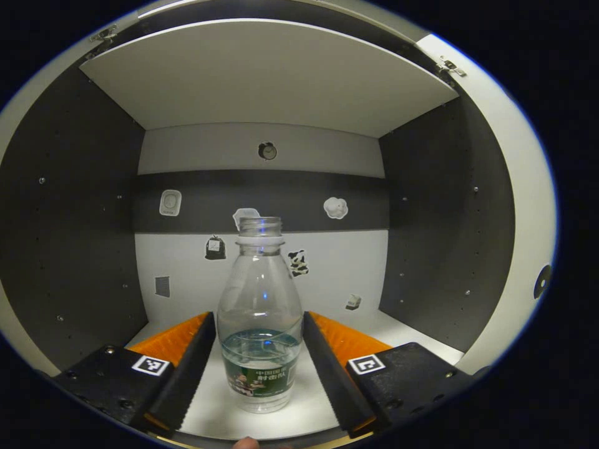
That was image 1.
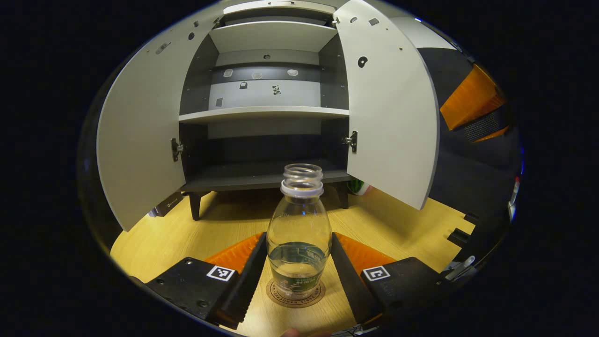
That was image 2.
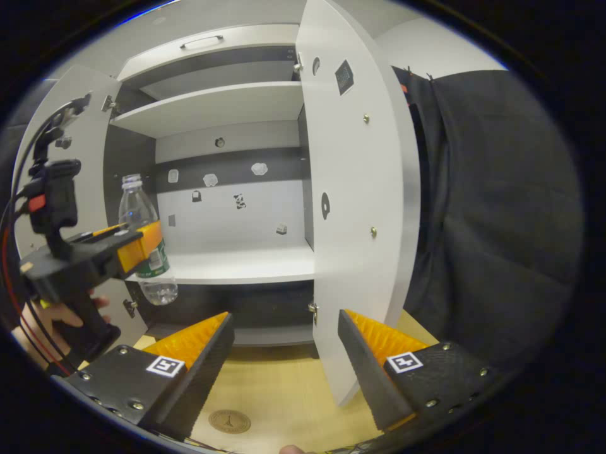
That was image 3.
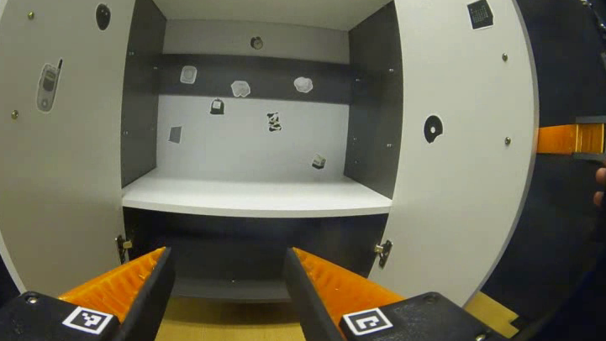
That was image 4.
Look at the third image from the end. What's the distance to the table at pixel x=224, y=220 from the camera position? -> Roughly 39.0 cm from the viewpoint.
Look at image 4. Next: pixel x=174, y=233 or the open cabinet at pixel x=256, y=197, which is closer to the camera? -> The open cabinet at pixel x=256, y=197 sits closer.
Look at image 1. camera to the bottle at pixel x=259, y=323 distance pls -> 10.8 cm or so.
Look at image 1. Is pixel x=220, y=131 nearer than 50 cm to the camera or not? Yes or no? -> yes
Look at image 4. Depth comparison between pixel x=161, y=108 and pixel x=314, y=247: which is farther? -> It would be pixel x=314, y=247.
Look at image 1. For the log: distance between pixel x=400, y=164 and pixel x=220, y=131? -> My estimate is 35.7 cm.
